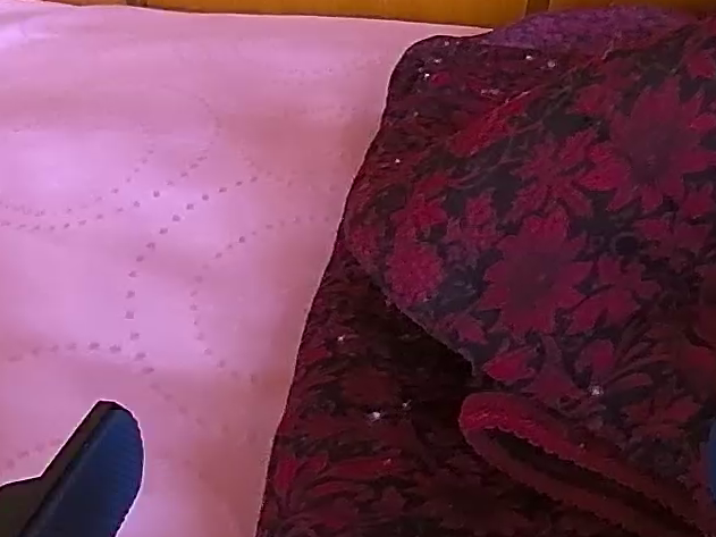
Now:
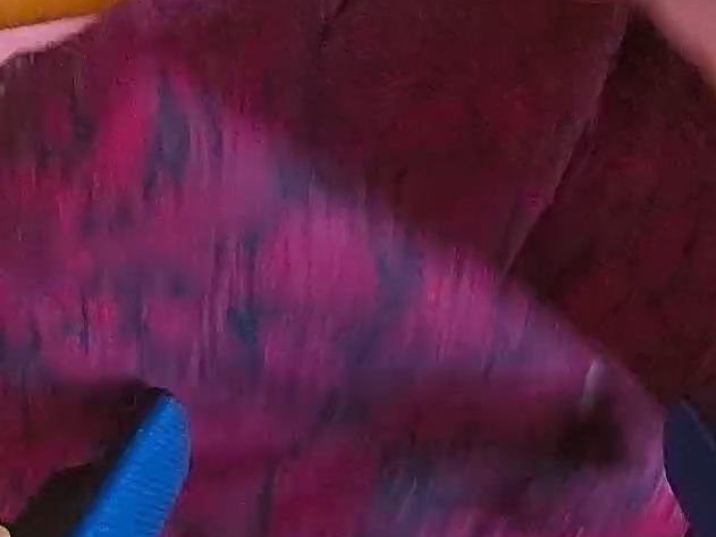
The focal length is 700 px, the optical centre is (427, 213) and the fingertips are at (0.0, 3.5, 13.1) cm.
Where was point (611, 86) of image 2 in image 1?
out of view
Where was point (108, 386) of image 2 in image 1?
[667, 265]
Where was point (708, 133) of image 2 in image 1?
out of view
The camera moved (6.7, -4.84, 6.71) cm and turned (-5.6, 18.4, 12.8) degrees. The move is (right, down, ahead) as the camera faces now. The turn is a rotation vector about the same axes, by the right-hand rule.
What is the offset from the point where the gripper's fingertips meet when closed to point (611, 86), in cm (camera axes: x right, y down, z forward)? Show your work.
In image 1: out of view, so can't triangulate
Depth by eye: about 33.7 cm
Right of the camera: about 9.1 cm
Down from the camera: about -6.3 cm
From the fingertips = (right, down, depth) - fingertips = (9.1, -6.3, 33.7) - (0.0, 3.5, 13.1) = (9.1, -9.8, 20.6) cm
Between the fingers? no
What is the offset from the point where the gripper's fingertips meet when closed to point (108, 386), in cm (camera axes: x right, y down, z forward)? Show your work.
In image 1: (667, 265)
Lens distortion: too large to triangulate
Depth by eye: about 12.8 cm
Right of the camera: about -6.5 cm
Down from the camera: about 3.5 cm
From the fingertips = (right, down, depth) - fingertips = (-6.5, 3.5, 12.8) - (0.0, 3.5, 13.1) = (-6.5, 0.0, -0.3) cm
Between the fingers? no
